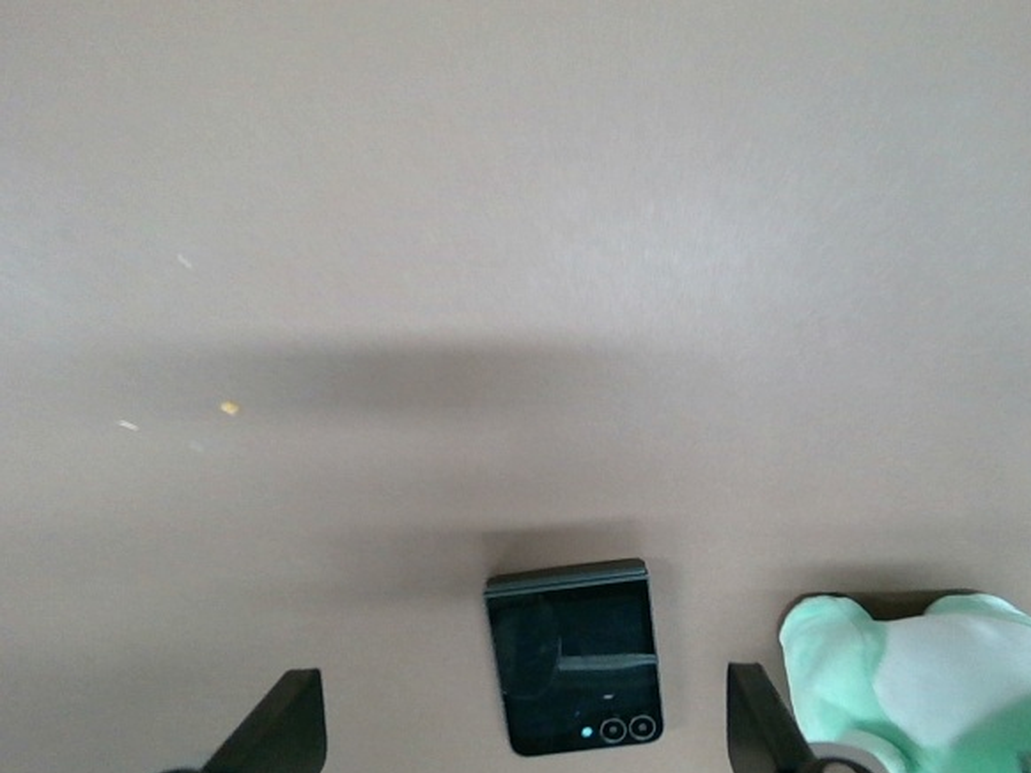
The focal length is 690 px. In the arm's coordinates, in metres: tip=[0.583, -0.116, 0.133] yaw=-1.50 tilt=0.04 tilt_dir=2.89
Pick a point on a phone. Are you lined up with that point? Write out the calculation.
Phone: pixel (576, 658)
Where the gripper would land: (547, 515)
Error right in the picture ≈ 0.012 m
Error up in the picture ≈ -0.060 m
Picture right, in the arm's axes = (cos(yaw), sin(yaw)) = (cos(-1.50), sin(-1.50)) = (0.071, -0.997)
Picture up, in the arm's axes = (-sin(yaw), cos(yaw)) = (0.997, 0.071)
Move = error right * picture right + error up * picture up = 0.012 * (0.071, -0.997) + (-0.060) * (0.997, 0.071) = (-0.059, -0.016) m
Target = tip + move = (0.583, -0.116) + (-0.059, -0.016) = (0.524, -0.132) m
Distance to move = sqrt((-0.059)^2 + (-0.016)^2) = 0.061 m
Lined up (within 0.02 m)? 0.061 >= 0.02, so no
